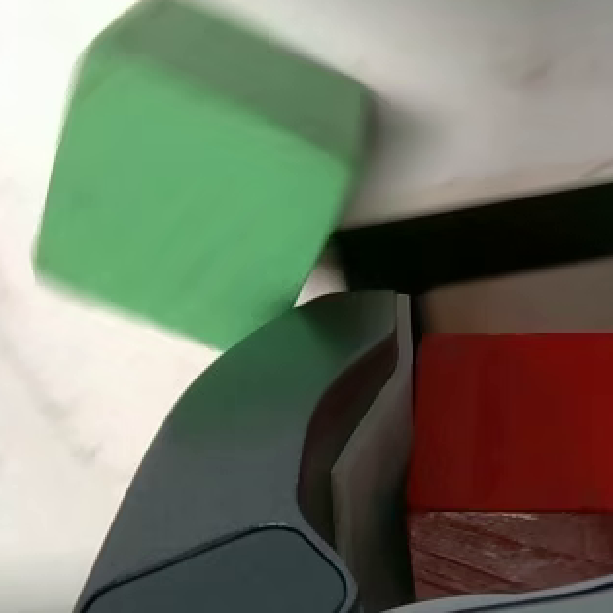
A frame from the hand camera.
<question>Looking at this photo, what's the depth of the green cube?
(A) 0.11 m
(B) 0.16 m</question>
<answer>(A) 0.11 m</answer>
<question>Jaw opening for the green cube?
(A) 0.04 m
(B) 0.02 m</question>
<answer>(A) 0.04 m</answer>
